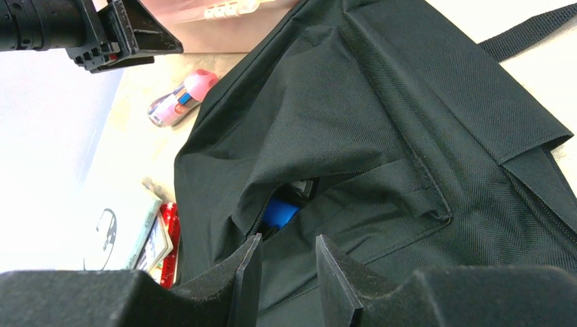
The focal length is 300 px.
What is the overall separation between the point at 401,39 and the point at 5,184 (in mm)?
764

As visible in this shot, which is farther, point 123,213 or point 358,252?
point 123,213

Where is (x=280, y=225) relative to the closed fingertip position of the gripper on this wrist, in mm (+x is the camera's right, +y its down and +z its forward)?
(-9, 14, 110)

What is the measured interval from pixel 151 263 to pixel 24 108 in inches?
19.91

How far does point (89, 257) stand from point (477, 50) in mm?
562

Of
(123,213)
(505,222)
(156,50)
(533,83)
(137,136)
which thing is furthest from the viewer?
(137,136)

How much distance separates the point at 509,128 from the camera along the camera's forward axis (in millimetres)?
186

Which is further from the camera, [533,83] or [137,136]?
[137,136]

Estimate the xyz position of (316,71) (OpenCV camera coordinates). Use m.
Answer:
(0.016, -0.069, 0.213)

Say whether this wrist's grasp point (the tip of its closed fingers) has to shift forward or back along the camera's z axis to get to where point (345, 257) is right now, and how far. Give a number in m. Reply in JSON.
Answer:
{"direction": "back", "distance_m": 0.040}

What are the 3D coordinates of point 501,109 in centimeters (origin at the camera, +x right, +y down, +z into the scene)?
(13.7, -3.8, 19.3)

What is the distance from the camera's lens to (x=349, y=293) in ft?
0.225

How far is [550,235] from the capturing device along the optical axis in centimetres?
17.2

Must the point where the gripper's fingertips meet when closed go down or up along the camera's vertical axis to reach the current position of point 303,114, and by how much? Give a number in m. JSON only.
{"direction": "up", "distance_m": 0.072}

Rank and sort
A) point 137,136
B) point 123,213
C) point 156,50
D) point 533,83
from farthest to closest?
point 137,136, point 123,213, point 156,50, point 533,83

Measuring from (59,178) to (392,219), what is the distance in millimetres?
737

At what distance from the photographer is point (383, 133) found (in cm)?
19.4

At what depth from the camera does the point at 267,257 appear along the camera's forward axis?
0.837 feet

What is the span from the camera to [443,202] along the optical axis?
18.6 cm

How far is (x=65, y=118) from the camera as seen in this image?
66.6 centimetres

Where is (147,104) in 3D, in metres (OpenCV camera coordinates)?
(-0.303, -0.129, 0.607)

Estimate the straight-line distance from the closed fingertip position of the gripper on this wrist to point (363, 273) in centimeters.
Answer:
6.2

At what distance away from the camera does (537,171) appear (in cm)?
17.6

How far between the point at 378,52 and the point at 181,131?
0.377 meters

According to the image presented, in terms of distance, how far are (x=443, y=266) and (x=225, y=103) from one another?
23.8cm

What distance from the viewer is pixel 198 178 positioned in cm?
29.2
